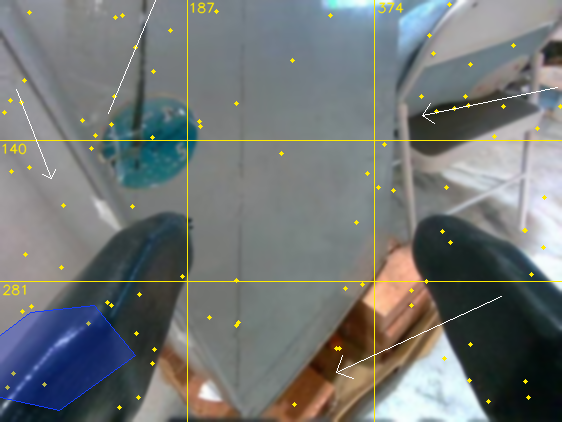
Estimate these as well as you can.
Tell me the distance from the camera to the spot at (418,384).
0.789 metres
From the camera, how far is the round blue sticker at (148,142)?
0.268 metres
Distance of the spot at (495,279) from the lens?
0.070 metres
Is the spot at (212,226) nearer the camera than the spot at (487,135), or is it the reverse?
the spot at (212,226)
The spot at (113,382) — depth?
0.062 metres
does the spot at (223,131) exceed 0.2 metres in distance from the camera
yes
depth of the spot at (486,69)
0.821 metres
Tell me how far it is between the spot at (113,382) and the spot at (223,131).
0.280 metres
